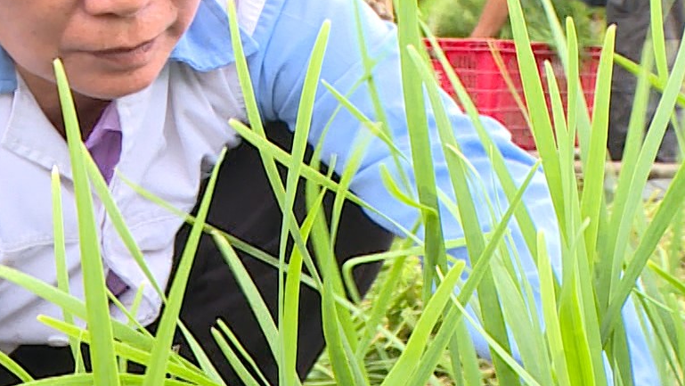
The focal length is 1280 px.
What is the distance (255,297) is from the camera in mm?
424

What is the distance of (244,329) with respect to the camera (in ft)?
3.76

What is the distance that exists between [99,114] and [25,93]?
0.27 ft

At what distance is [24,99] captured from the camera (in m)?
0.91

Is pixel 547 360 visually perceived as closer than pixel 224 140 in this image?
Yes

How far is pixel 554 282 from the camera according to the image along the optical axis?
1.12 ft

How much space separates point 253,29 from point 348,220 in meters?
0.23

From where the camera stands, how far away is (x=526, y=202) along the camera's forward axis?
28.9 inches

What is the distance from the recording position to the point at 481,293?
411 millimetres

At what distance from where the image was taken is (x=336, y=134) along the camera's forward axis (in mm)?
949

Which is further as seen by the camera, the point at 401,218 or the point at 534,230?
the point at 401,218

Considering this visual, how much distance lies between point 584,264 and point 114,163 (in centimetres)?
66

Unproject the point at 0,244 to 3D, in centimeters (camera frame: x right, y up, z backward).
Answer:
(-26, -4, -95)

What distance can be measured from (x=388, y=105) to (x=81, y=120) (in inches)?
9.6

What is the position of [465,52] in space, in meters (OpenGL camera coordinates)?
(0.28, 0.32, -2.98)

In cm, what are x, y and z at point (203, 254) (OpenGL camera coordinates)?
(-12, -5, -112)

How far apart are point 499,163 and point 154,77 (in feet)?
1.56

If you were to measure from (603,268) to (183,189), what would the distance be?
65cm

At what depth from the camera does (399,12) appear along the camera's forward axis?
392 mm

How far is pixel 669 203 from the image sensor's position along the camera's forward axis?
386 mm

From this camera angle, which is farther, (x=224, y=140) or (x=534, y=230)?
(x=224, y=140)
